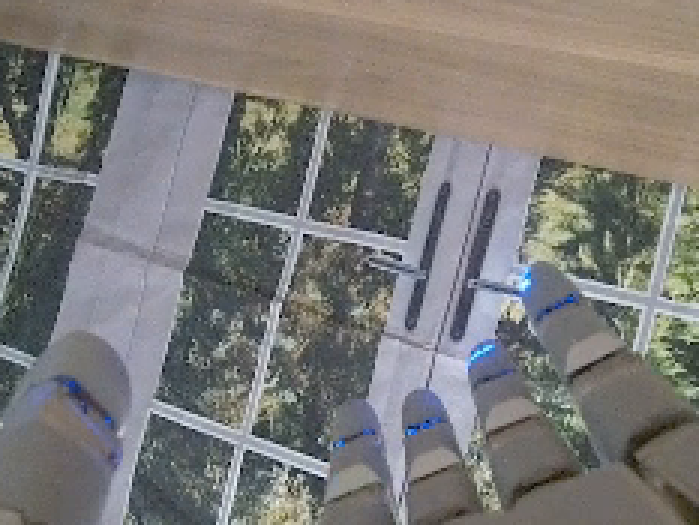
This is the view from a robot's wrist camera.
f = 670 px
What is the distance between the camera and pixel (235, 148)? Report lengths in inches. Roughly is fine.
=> 28in
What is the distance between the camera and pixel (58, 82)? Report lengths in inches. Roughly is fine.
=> 34in
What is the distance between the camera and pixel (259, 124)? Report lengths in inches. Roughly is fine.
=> 28in
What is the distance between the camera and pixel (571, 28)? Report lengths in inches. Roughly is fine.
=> 15in
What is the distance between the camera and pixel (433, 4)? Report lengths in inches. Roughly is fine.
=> 16in
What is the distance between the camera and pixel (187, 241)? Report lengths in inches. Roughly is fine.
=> 28in
